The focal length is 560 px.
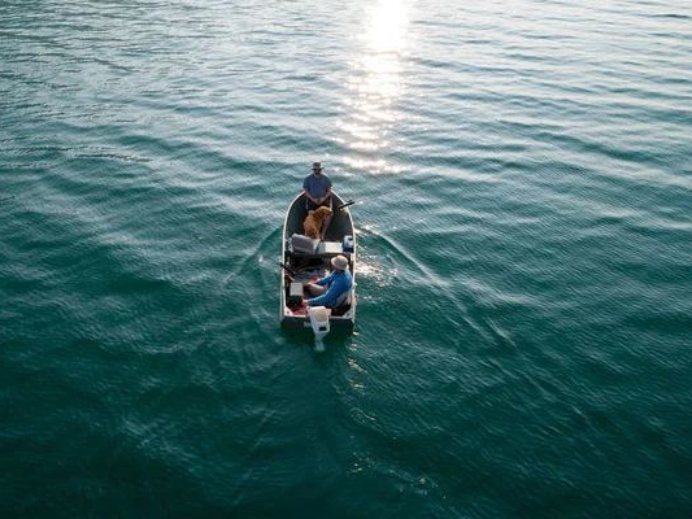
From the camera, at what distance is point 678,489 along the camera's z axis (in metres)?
14.4

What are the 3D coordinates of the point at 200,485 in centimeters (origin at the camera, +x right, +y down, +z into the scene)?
(-358, 557, 1376)

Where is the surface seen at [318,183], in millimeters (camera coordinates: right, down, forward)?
(-1152, -3192, 23650)

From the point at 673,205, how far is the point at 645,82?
23.9 meters

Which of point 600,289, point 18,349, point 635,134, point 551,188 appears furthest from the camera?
point 635,134

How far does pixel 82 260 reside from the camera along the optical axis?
22.5 metres

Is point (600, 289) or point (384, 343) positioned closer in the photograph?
point (384, 343)

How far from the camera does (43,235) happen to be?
24.0 meters

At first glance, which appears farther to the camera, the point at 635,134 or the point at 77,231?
the point at 635,134

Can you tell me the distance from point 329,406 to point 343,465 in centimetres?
199

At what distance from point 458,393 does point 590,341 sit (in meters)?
5.59

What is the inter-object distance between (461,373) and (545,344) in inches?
138

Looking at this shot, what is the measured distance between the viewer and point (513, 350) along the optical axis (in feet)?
61.5

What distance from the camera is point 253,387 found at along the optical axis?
16.7 m

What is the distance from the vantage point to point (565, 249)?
2489 centimetres

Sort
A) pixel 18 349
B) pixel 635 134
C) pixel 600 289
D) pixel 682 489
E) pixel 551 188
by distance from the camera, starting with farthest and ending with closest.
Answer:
pixel 635 134, pixel 551 188, pixel 600 289, pixel 18 349, pixel 682 489

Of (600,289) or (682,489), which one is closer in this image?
(682,489)

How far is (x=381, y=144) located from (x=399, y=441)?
951 inches

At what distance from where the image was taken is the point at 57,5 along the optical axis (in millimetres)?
71902

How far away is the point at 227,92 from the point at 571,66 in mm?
31512

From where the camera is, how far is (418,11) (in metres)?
78.1

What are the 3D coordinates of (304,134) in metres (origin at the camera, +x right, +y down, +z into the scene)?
(-2.74, -8.22, 36.91)

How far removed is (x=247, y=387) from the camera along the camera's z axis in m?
16.7
